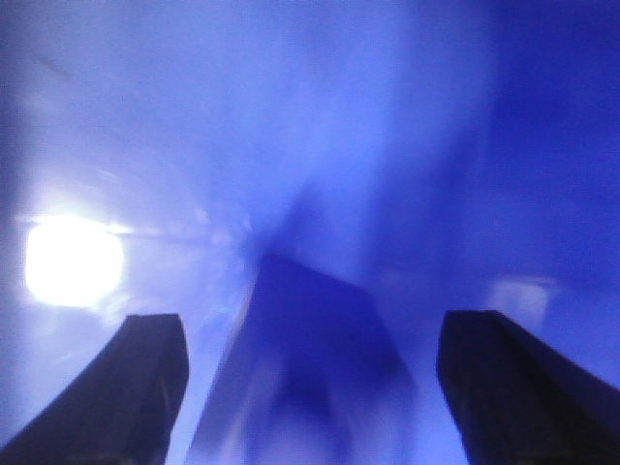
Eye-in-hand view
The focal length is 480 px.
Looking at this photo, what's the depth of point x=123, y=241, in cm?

18 centimeters.

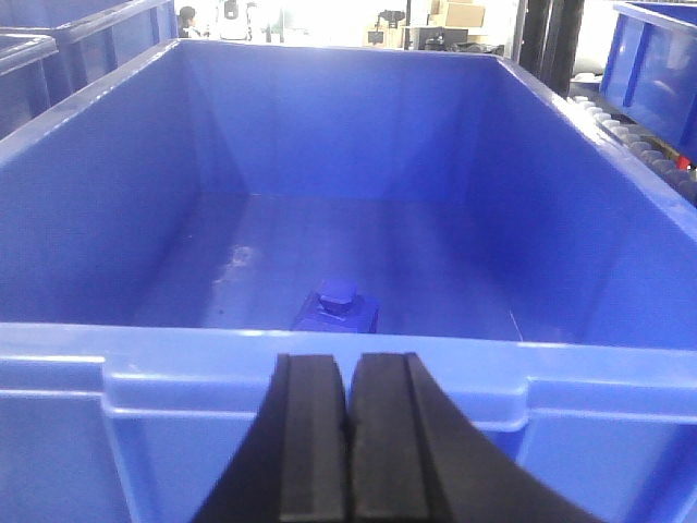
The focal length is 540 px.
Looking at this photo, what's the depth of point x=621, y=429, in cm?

18 centimeters.

